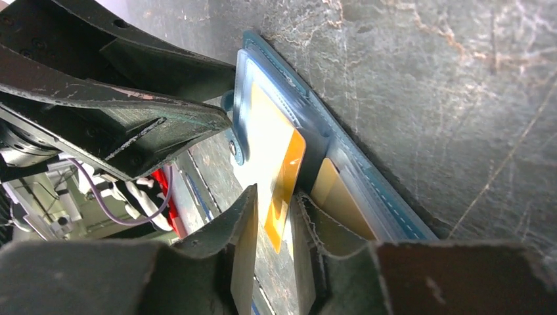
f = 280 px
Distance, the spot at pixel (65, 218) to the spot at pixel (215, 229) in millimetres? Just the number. 1041
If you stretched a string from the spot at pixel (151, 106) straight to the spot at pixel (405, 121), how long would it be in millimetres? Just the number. 121
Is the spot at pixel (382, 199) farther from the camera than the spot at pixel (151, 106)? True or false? False
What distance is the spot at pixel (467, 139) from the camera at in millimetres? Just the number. 72
